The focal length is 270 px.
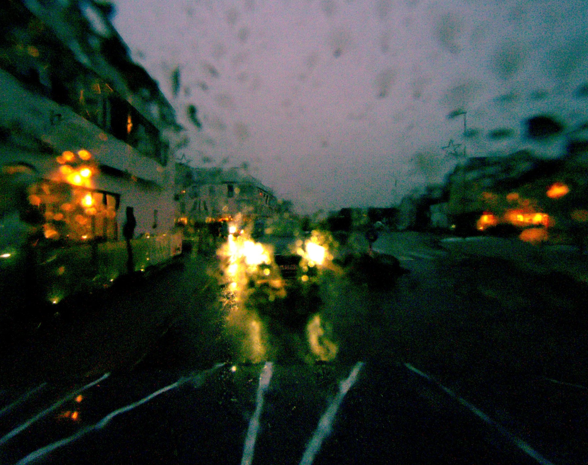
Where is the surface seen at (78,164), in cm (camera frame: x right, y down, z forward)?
(-614, -192, 711)

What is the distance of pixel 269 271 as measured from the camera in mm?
6215

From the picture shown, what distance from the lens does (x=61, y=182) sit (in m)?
6.68

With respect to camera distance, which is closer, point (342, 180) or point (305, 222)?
point (342, 180)

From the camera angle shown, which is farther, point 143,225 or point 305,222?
point 305,222

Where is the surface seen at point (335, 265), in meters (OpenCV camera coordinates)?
(1.42, 1.17, 9.90)

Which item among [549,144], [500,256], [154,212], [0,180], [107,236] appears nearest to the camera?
[0,180]

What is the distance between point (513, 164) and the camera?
38.6m

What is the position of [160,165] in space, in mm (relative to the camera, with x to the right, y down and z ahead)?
(-7120, -3529, 13627)

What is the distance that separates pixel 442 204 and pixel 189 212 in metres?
53.0

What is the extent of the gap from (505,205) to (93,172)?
44.9 meters

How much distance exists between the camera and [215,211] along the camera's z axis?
52.4 m

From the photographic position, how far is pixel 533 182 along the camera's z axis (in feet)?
108

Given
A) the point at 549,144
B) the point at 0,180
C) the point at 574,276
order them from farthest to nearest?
the point at 549,144 → the point at 574,276 → the point at 0,180

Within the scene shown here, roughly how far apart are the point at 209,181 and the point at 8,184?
49282 mm

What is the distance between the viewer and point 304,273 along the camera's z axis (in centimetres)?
637

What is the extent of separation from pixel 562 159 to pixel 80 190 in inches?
1634

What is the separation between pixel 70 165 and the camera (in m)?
6.98

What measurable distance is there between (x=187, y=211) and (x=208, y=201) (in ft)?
16.2

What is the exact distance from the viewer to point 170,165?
15.4 metres

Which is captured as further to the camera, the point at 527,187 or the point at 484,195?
the point at 484,195

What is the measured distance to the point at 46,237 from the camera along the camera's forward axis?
9.71 m

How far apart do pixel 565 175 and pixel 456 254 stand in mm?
27677
